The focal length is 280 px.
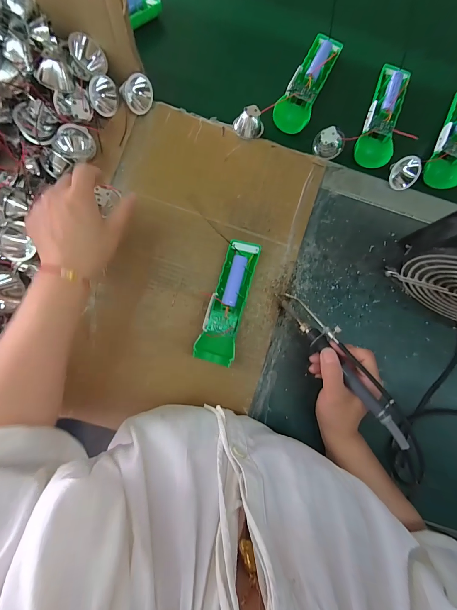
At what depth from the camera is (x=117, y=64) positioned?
1.113 feet

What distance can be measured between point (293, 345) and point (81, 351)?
277 millimetres

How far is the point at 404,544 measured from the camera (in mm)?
206

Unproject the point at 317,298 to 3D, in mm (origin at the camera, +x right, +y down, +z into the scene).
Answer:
(123, -9, 385)

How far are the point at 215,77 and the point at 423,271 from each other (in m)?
0.72

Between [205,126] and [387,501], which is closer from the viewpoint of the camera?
[387,501]

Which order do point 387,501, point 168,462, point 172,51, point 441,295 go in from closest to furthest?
point 168,462, point 387,501, point 441,295, point 172,51

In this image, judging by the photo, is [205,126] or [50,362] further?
[205,126]

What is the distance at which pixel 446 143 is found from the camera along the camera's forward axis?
14.27 inches

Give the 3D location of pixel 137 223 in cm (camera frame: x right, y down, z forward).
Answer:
(-12.3, -11.1, 37.5)

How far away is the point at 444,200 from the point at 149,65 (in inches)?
29.90

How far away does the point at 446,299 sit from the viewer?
341 mm

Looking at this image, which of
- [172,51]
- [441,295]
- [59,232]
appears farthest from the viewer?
[172,51]

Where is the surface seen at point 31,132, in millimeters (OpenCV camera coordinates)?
(-238, -208, 334)

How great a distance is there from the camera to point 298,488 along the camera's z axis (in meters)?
0.23

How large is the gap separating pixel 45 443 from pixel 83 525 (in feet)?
0.39

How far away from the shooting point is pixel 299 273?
0.38m

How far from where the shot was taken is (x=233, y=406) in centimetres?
36.0

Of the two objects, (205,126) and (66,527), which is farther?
(205,126)

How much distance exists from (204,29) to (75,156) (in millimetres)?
582

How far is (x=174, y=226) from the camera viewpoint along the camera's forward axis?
37.9cm

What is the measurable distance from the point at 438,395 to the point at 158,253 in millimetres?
425

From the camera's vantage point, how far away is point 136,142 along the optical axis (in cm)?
37.6
